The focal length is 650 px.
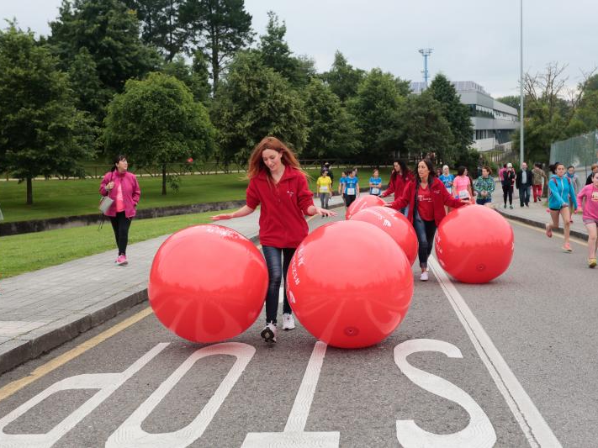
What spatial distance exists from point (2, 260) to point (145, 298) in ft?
18.6

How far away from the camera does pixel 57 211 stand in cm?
3476

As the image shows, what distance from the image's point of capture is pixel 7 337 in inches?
243

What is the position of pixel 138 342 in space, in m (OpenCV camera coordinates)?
(-1.63, 1.20, 6.59)

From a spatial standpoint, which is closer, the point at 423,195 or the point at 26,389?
the point at 26,389

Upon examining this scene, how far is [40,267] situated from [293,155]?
23.1 feet

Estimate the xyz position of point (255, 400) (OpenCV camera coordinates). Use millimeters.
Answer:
(-315, 1271, 4702)

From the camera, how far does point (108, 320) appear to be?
7682 millimetres

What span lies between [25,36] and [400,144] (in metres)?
46.2

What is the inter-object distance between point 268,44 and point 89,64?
74.4 ft

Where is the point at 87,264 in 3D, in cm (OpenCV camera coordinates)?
(-391, 74, 1198)

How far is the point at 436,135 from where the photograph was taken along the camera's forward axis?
71.0 metres

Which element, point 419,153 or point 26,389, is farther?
point 419,153

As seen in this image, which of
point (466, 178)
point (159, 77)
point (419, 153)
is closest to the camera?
point (466, 178)

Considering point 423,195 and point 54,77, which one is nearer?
point 423,195

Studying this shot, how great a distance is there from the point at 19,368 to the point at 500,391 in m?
4.04

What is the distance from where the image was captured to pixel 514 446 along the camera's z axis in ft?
12.5

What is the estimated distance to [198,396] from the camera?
15.8 feet

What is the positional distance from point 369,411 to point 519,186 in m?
28.3

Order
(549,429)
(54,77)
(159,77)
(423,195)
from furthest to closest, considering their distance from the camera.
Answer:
1. (159,77)
2. (54,77)
3. (423,195)
4. (549,429)

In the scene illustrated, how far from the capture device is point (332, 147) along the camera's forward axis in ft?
234

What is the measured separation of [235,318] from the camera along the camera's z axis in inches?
232

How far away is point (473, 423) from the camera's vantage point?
4.17 metres
